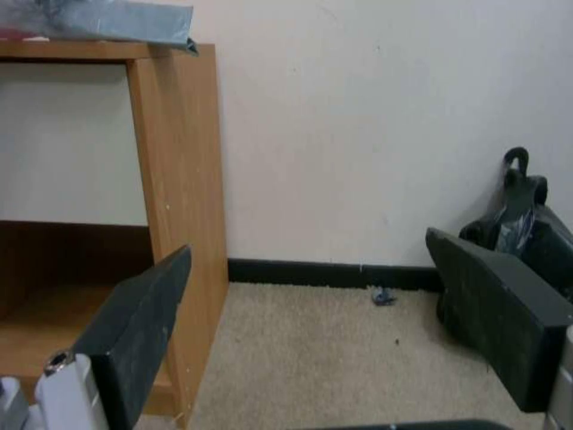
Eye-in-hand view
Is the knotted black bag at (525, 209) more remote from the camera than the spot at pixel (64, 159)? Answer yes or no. yes
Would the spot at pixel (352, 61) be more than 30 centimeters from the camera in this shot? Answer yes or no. yes
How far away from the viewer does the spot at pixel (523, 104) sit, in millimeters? 617 millimeters
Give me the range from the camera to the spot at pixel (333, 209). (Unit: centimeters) 71.1 centimeters
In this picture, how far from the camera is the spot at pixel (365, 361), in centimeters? 59.8 centimeters
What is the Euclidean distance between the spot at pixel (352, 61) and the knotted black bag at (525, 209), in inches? 16.2 inches
